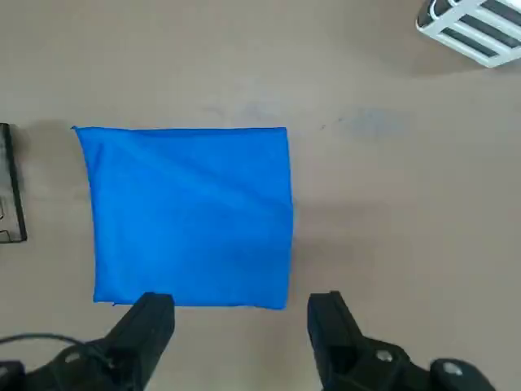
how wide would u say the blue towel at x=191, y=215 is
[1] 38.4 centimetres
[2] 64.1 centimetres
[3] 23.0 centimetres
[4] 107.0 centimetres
[1] 38.4 centimetres
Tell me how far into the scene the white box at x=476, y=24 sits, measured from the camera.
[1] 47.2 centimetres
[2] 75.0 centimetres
[1] 47.2 centimetres
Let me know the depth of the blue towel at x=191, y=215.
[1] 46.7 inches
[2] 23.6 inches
[2] 23.6 inches
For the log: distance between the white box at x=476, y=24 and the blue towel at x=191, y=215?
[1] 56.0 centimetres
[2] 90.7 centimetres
[1] 56.0 centimetres
